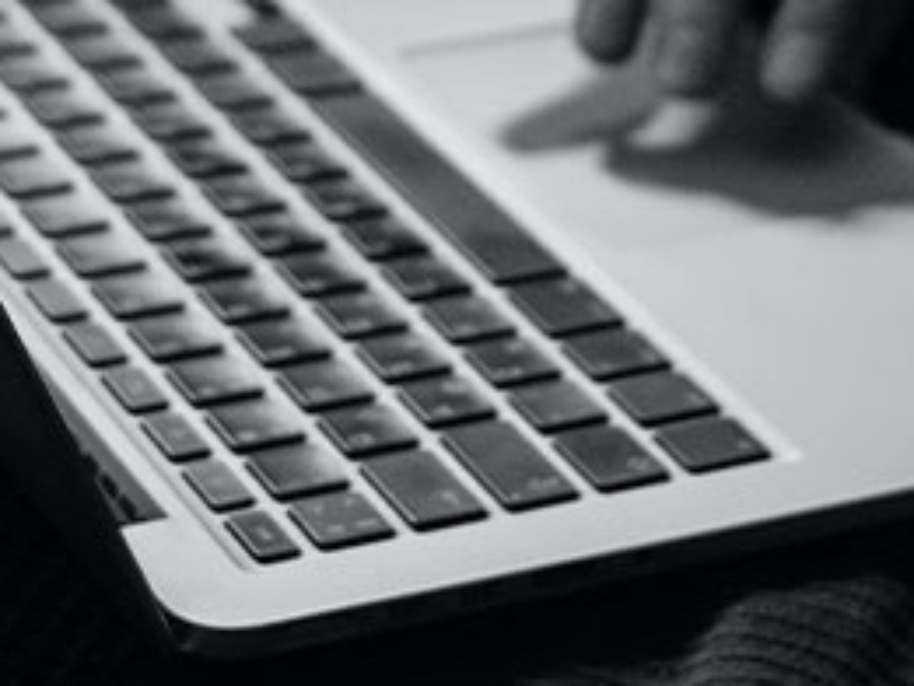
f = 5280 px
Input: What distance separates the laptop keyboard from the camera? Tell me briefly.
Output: Along the camera's viewing axis, the laptop keyboard is 1.117 meters out.
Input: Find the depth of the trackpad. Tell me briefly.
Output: Relative to the camera, the trackpad sits at a depth of 1.191 meters.
